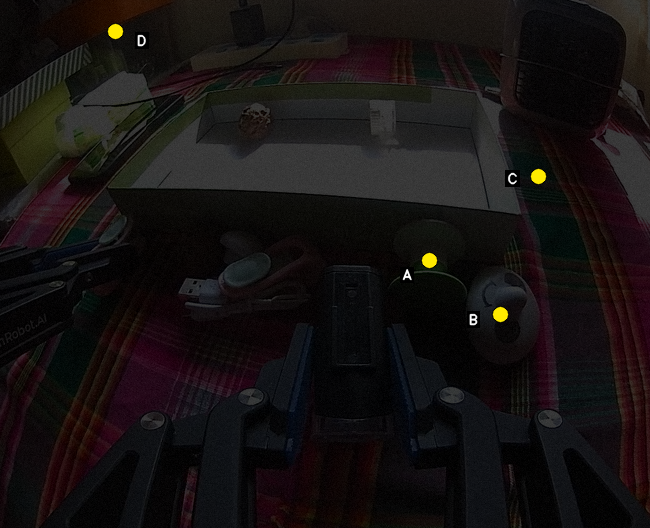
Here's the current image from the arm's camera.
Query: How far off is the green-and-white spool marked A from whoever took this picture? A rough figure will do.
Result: 13 centimeters
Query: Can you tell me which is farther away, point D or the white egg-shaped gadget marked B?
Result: point D
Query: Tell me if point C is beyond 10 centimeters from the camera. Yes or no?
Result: yes
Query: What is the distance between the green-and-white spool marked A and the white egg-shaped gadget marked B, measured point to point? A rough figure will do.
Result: 4 centimeters
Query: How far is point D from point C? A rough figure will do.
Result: 63 centimeters
